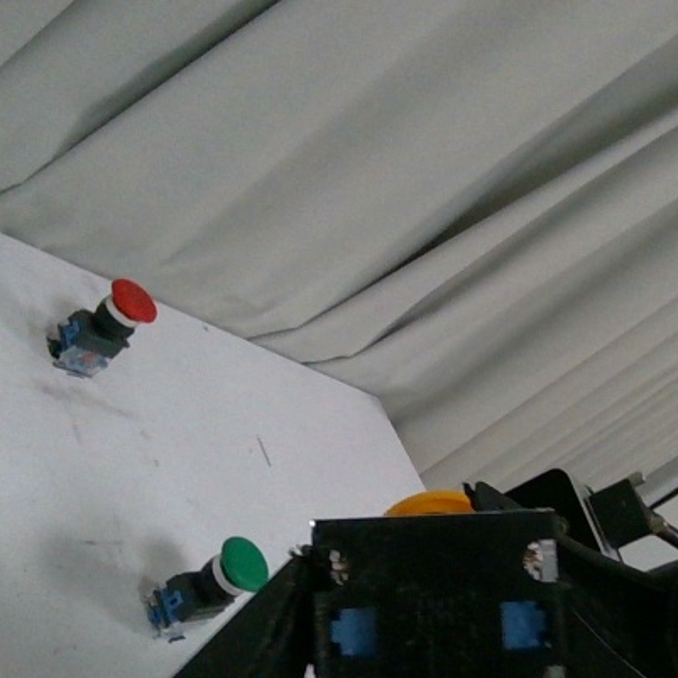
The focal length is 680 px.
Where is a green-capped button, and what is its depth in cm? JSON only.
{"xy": [212, 580], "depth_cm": 41.4}
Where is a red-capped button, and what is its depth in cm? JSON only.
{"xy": [103, 327], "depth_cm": 48.3}
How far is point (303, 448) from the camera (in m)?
0.74
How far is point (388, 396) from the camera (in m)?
1.00
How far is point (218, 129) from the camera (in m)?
0.50
